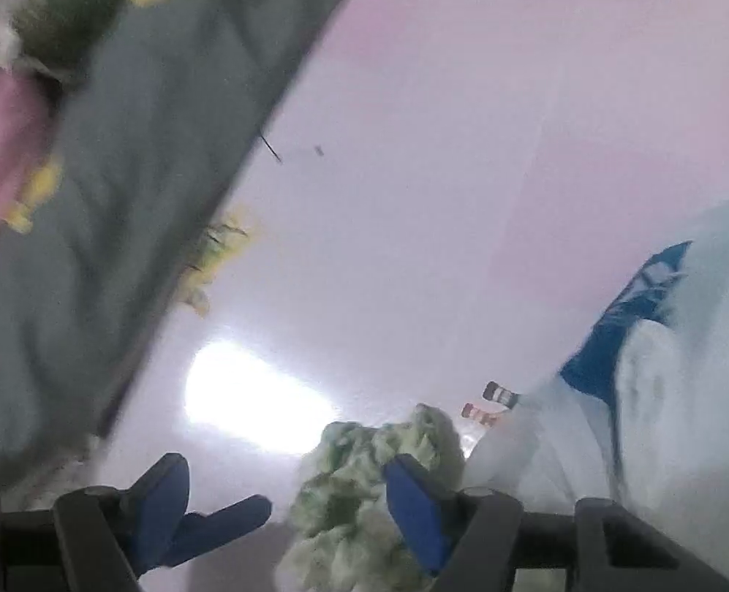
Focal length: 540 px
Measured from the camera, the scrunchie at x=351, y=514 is 8.2 inches away.
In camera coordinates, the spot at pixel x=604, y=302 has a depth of 9.0 inches.
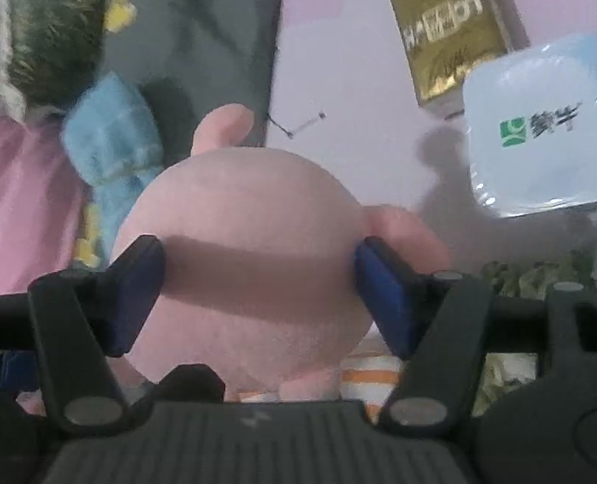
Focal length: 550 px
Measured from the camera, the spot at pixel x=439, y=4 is 10.2 inches away.
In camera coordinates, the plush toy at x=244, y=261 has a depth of 5.3 inches.
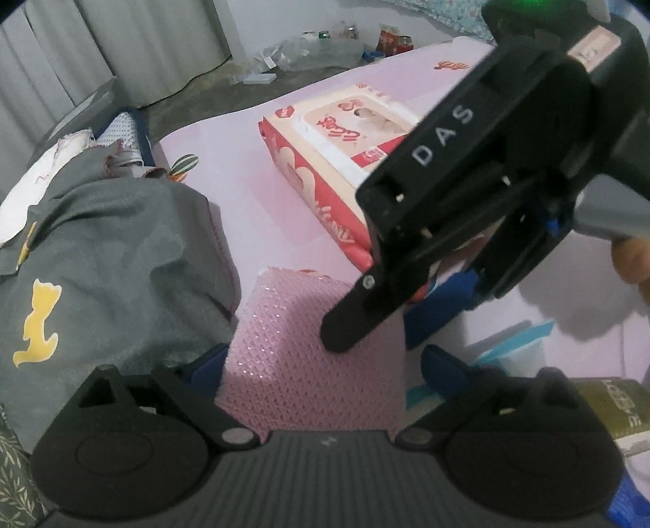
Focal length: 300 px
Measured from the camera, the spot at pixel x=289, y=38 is 53.3 inches away.
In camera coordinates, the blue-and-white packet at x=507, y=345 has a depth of 5.5 inches.
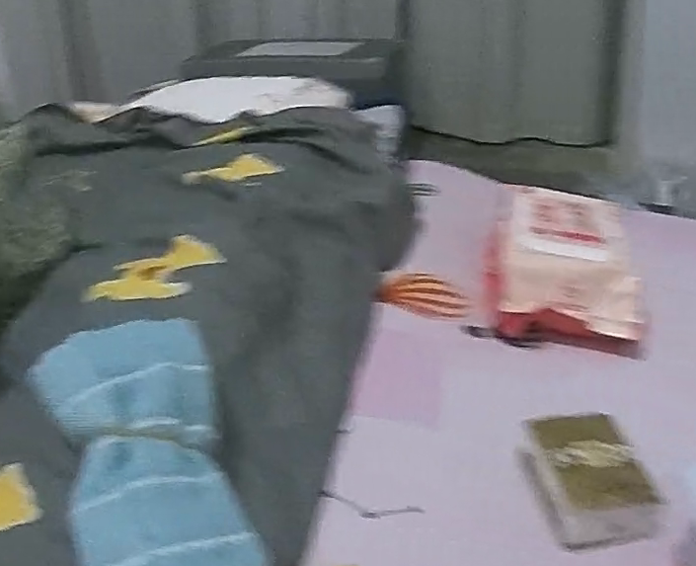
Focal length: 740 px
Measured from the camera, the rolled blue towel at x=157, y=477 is 10.7 inches away.
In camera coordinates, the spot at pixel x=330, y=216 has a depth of 21.2 inches.
